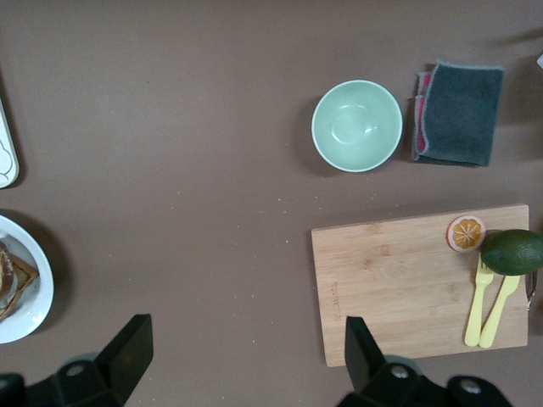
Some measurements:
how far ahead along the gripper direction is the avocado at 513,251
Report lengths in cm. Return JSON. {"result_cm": 27.2}
